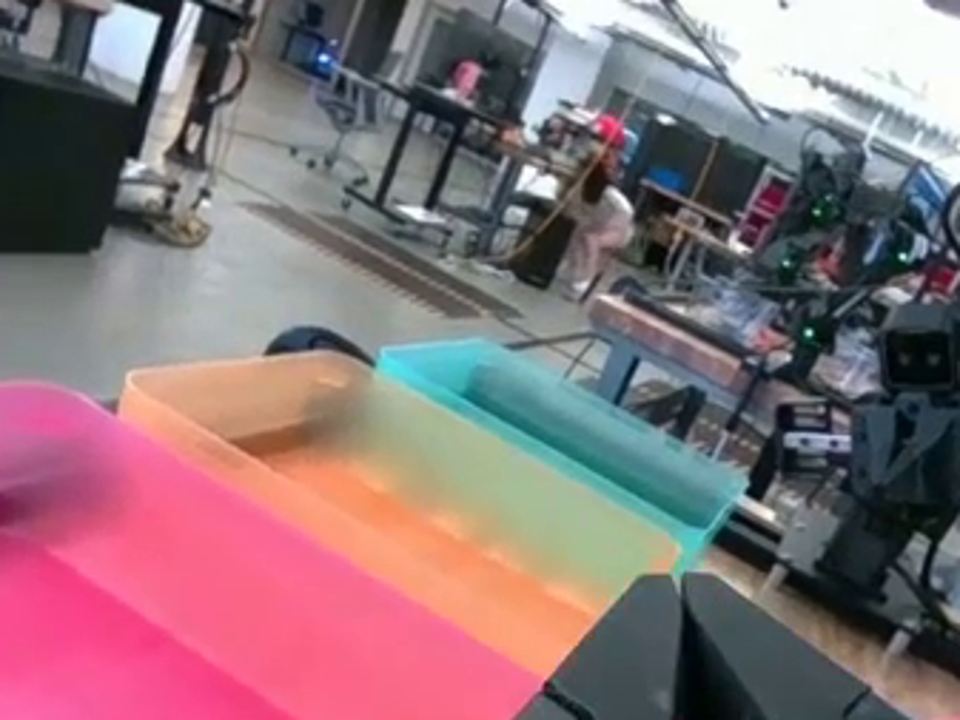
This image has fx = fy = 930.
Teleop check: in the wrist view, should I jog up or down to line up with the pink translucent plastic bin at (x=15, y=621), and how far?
4.7 in down
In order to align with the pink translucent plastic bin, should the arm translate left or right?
left
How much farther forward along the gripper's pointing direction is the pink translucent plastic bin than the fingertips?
approximately 8.1 in
